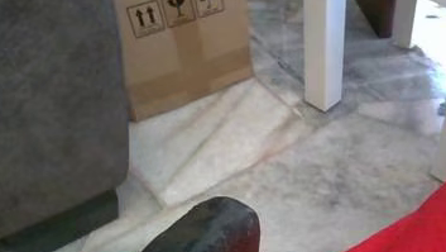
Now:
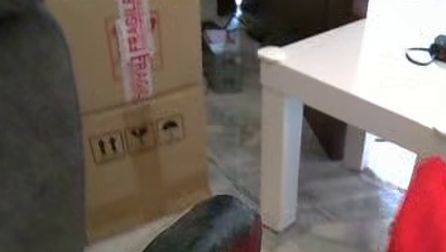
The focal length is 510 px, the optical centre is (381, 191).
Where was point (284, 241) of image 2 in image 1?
[329, 121]
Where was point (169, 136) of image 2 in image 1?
[208, 7]
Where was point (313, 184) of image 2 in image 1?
[360, 62]
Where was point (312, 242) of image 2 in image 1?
[359, 122]
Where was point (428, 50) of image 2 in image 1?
out of view
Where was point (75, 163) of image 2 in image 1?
[108, 26]
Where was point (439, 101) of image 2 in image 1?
out of view
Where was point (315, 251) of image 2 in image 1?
[361, 131]
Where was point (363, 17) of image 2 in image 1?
out of view
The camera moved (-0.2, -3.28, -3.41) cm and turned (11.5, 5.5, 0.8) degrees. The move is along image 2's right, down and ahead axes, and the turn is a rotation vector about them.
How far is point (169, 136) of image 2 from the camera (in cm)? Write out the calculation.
In image 1: (208, 7)
Lens distortion: small
Corrected for the turn = (208, 7) rotated by (-11.5, -5.5, -0.8) degrees = (160, 114)
Disparity in y = 114 - 136 = -22 px
Pixels from centre = 114 - 191 = -77 px
Depth = (focal length · move down - pixels from centre · move ahead) / disparity = (510 · (-3.28) - (-77) · (-3.41)) / (-22) = (-1672.8 - 262.57) / (-22) = -1935.37 / (-22) = 88.0 cm
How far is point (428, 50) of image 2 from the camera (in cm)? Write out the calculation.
In image 1: out of view, so can't triangulate
Estimated depth ≈ 87.3 cm
